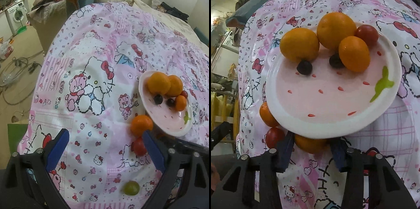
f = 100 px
The range from the camera to the spot at pixel (71, 73) is 20.8 cm.
Looking through the camera, the spot at pixel (100, 150) is about 15.8 cm away.
The spot at pixel (159, 31) lies at roughly 39.9 cm from the camera.
From the lens, the spot at pixel (143, 51) is about 28.4 cm away.
Measured from the camera, the spot at pixel (163, 133) is 19.1 cm away.
Between the spot at pixel (58, 68) and the spot at pixel (54, 170), the one that lies farther from the camera is the spot at pixel (58, 68).
The straight-line distance between the spot at pixel (71, 73) and the spot at pixel (100, 150) is 17.1 cm.
